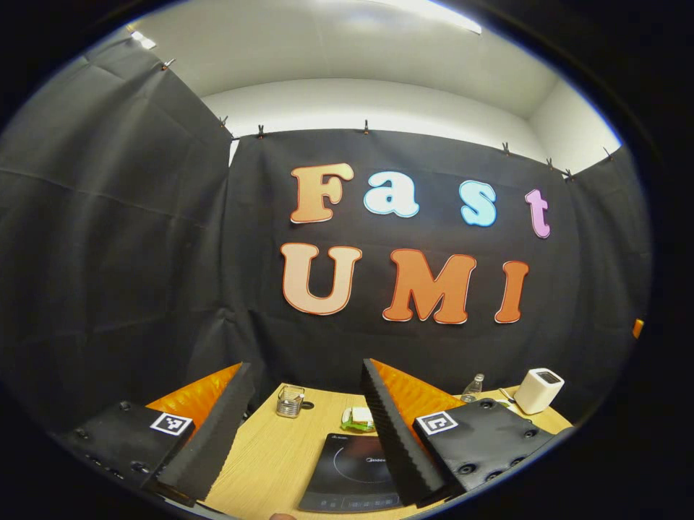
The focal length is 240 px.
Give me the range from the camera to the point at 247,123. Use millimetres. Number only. 1033
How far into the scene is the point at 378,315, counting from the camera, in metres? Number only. 0.85
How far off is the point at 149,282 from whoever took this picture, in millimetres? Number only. 491
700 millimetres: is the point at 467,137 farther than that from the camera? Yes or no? Yes.
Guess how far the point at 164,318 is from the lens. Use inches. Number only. 21
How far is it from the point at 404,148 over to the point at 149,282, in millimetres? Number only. 1208
